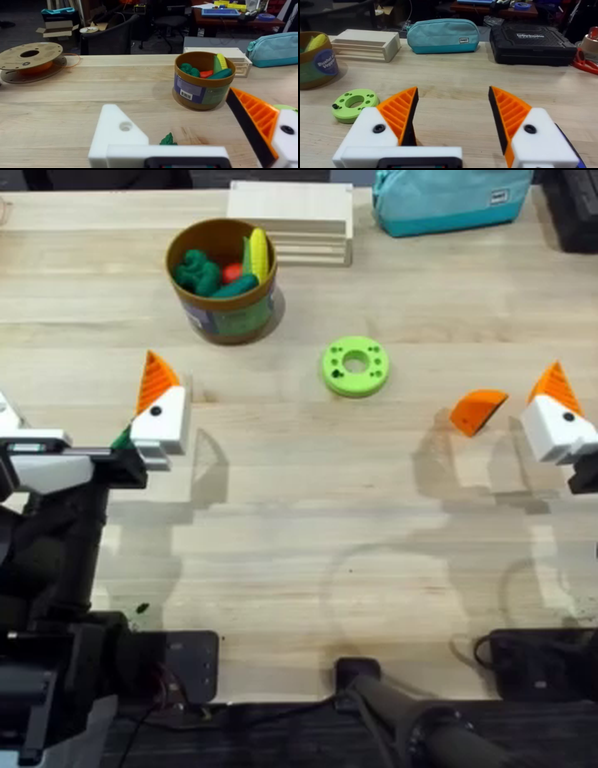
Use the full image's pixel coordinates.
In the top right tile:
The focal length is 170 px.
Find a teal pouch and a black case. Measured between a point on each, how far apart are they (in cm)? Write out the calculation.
Teal pouch: at (441, 34), depth ≈ 54.7 cm
Black case: at (533, 42), depth ≈ 50.6 cm
Difference in the image plane ≈ 27.5 cm
Depth difference = 54.7 - 50.6 = 4.1 cm
Straight-line distance = sqrt(difference in the image plane^2 + depth difference^2) = sqrt(27.5^2 + 4.1^2) = 27.8 cm
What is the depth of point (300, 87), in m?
0.41
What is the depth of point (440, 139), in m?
0.32
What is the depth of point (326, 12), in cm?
96.4
